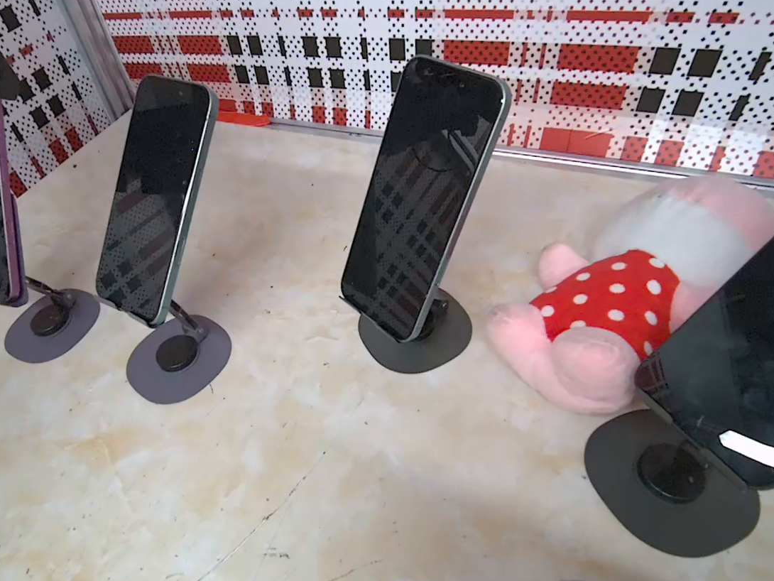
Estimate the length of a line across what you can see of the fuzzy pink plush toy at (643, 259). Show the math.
Real size ≈ 16.3 cm
Edges: (534, 388), (716, 175)
Size in pixels = sqrt((716 - 534)^2 + (388 - 175)^2) = 280 px
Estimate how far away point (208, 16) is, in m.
0.602
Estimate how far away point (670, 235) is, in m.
0.287
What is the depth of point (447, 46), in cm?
50.5
